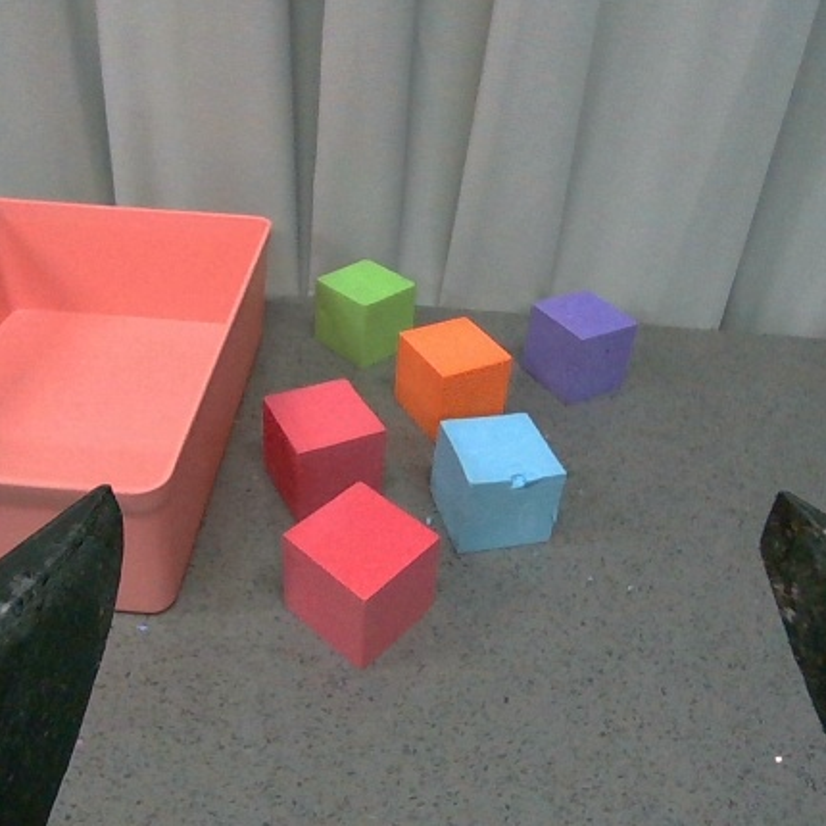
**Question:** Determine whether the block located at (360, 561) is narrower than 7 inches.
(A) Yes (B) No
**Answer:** A

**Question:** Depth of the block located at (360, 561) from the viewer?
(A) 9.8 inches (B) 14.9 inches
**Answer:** B

